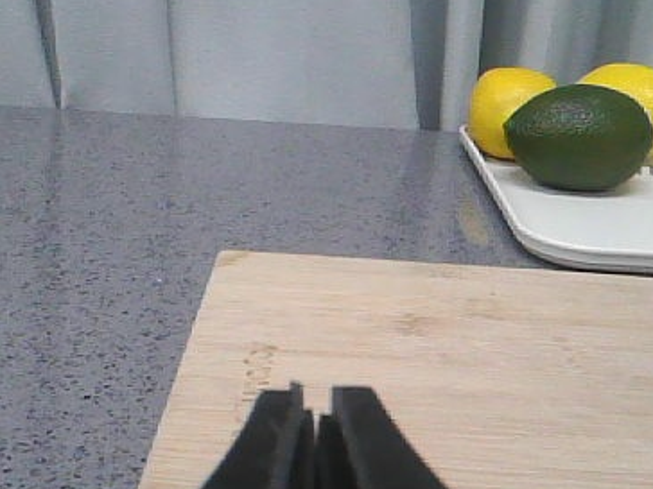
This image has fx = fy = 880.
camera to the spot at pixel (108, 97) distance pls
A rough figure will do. It's about 67 centimetres away.
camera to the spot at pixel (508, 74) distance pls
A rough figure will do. It's about 60 centimetres away.
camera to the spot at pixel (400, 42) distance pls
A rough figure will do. It's about 67 centimetres away.
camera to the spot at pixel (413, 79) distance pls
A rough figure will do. It's about 68 centimetres away.
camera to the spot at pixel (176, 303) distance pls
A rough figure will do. It's about 37 centimetres away.
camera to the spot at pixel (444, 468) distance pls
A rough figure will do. It's about 25 centimetres away.
